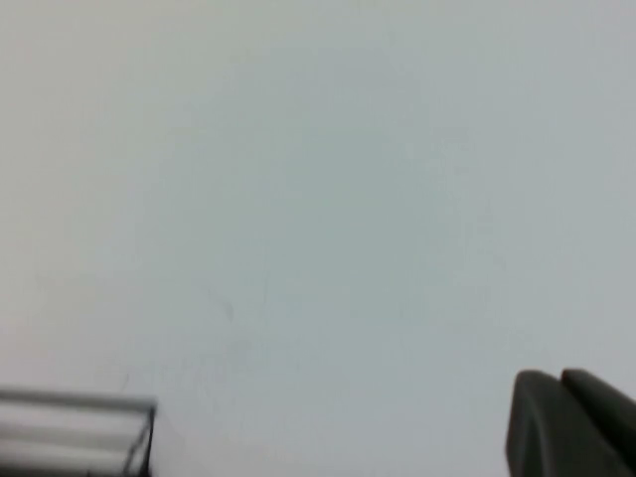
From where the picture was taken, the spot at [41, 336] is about 674 millimetres away.
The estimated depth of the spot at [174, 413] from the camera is 693 millimetres.
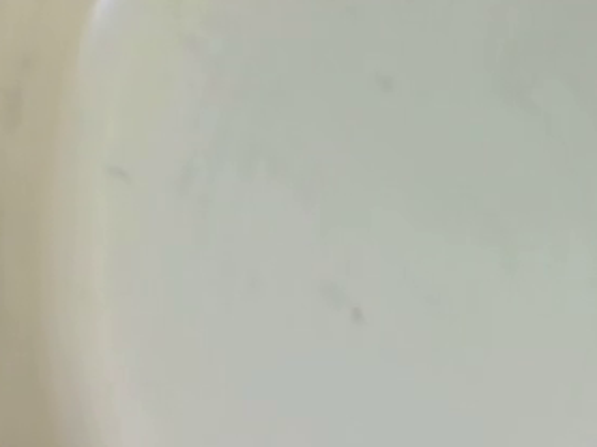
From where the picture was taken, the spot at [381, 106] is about 199 millimetres away.
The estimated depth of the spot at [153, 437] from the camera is 232 millimetres.
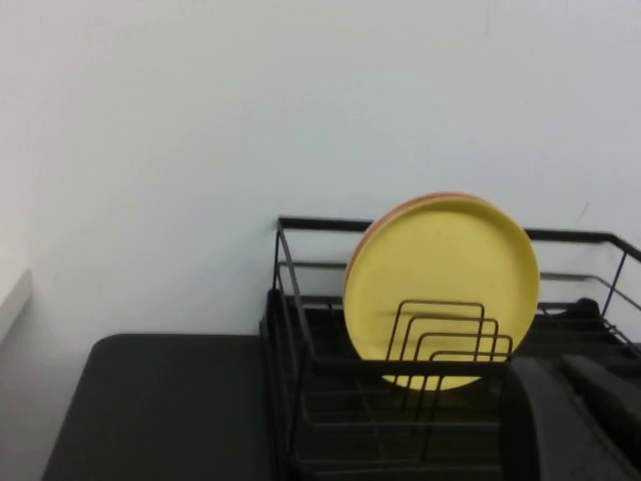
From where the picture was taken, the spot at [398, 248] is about 611 millimetres away.
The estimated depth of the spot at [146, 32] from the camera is 635 millimetres.
